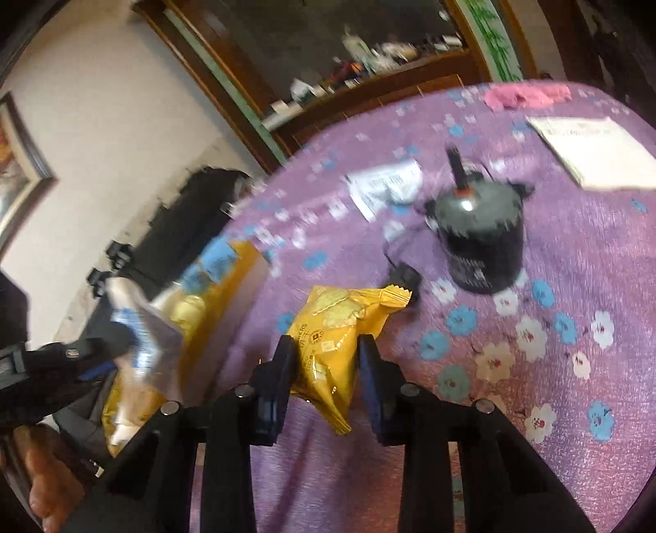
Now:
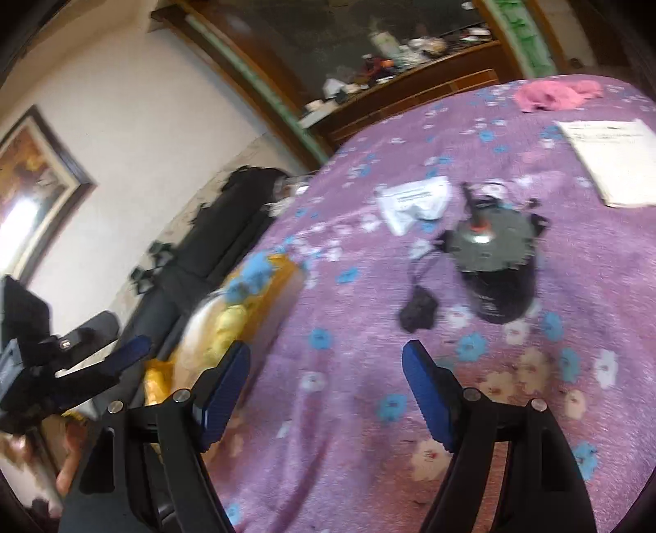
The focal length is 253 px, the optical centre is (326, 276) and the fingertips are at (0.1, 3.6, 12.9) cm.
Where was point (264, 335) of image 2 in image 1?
[226, 327]
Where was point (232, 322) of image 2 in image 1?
[191, 313]
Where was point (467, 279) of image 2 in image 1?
[454, 247]
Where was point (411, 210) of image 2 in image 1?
[382, 193]
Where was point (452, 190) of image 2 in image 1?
[424, 175]
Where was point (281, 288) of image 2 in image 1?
[244, 278]
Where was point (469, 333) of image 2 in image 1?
[457, 307]
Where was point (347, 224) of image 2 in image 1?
[312, 212]
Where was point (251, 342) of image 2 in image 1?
[213, 335]
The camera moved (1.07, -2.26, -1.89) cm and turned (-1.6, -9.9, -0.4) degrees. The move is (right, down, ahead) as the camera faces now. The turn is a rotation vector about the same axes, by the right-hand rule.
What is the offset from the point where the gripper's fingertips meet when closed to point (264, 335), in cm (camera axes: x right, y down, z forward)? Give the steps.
In image 1: (226, 327)
Lens distortion: small
With the camera's turn undone = (226, 327) rotated by (1.6, 9.9, 0.4) degrees = (274, 317)
Shift in y = 317 - 335 = -18 px
Pixels from centre = 317 - 276 = 41 px
Depth = (focal length * move down - pixels from centre * move ahead) / shift = (253 * (-2.26) - 41 * (-1.89)) / (-18) = (-571.78 - (-77.49)) / (-18) = -494.29 / (-18) = 27.5 cm
Right of the camera: about -7.1 cm
Down from the camera: about 6.7 cm
Offset = (right, down, depth) - fingertips = (-7.1, 6.7, 27.5) - (0.1, 3.6, 12.9) = (-7.2, 3.1, 14.6) cm
If I closed now, would that point be between the fingertips? no
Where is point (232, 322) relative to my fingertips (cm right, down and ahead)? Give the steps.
In image 1: (191, 313)
Lens distortion: large, but it has little effect on this depth
With the camera's turn undone = (191, 313) rotated by (1.6, 9.9, 0.4) degrees = (243, 303)
Shift in y = 303 - 322 = -19 px
Pixels from centre = 303 - 276 = 27 px
Depth = (focal length * move down - pixels from centre * move ahead) / shift = (253 * (-2.26) - 27 * (-1.89)) / (-19) = (-571.78 - (-51.03)) / (-19) = -520.75 / (-19) = 27.4 cm
Right of the camera: about -10.9 cm
Down from the camera: about 5.3 cm
Offset = (right, down, depth) - fingertips = (-10.9, 5.3, 27.4) - (0.1, 3.6, 12.9) = (-11.0, 1.7, 14.5) cm
If I closed now, would that point be between the fingertips? no
